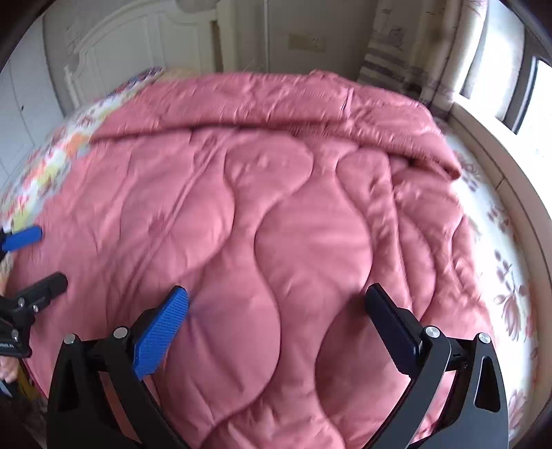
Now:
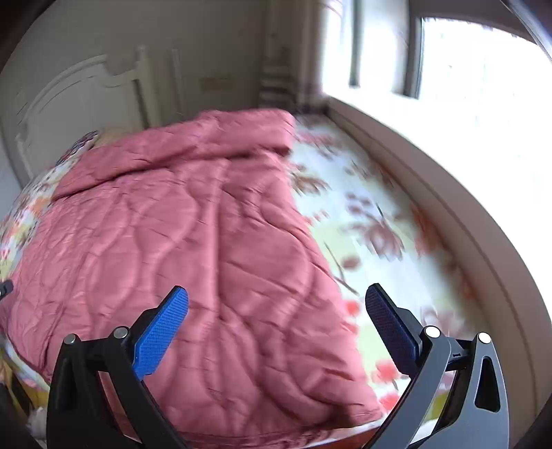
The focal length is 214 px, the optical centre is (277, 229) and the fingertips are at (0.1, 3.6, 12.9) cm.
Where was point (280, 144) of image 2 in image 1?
[452, 164]
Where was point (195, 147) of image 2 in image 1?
[343, 121]
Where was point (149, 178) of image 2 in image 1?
[265, 145]
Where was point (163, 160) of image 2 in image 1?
[288, 123]
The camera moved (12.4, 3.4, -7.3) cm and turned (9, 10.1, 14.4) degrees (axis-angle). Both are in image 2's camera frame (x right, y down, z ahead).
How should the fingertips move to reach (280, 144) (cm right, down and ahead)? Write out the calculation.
Same point in image 1: (452, 164)
Lens distortion: too large to triangulate
Estimated depth: about 27.0 cm
Right of the camera: about 0.4 cm
Down from the camera: about -11.3 cm
Offset = (right, down, depth) - fingertips = (0.4, -11.3, 27.0) - (0.1, 3.6, 12.9) = (0.3, -14.9, 14.1) cm
Between the fingers? no
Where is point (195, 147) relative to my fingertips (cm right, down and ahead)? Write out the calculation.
Same point in image 1: (343, 121)
Lens distortion: too large to triangulate
Estimated depth: about 27.5 cm
Right of the camera: about -11.8 cm
Down from the camera: about -11.7 cm
Offset = (right, down, depth) - fingertips = (-11.8, -11.7, 27.5) - (0.1, 3.6, 12.9) = (-11.9, -15.3, 14.6) cm
Between the fingers? no
